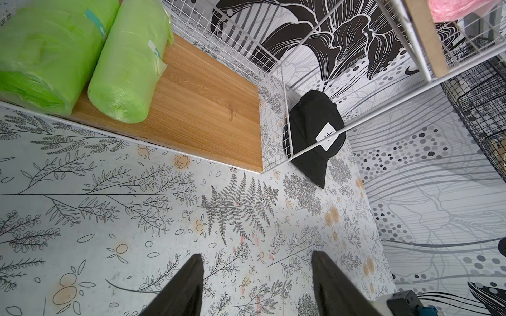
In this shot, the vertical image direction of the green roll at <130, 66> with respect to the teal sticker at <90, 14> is down.
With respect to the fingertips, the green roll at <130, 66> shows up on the left side of the frame.
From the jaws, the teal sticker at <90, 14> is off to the left as seen in the photo.
